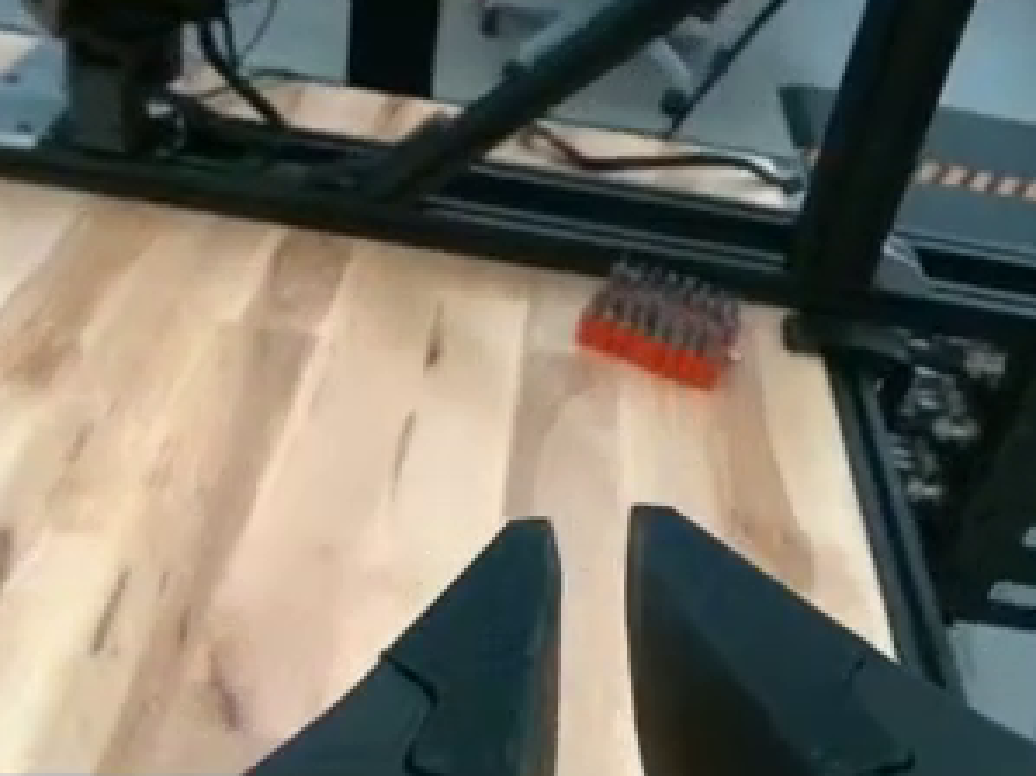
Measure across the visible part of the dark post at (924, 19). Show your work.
Real size ~ 4.2 cm
Edge pixels: (868, 0), (963, 33)
Apparent size = sqrt((963 - 868)**2 + (33 - 0)**2) = 101 px
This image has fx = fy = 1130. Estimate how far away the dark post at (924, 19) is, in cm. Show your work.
Distance from the camera = focal length * real size / apparent size = 1130 * 4.2 / 101 = 47.0 cm
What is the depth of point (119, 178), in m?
0.558
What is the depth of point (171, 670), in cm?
34.4
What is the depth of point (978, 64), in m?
3.186
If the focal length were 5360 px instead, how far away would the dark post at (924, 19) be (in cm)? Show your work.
Distance from the camera = focal length * real size / apparent size = 5360 * 4.2 / 101 = 222.9 cm
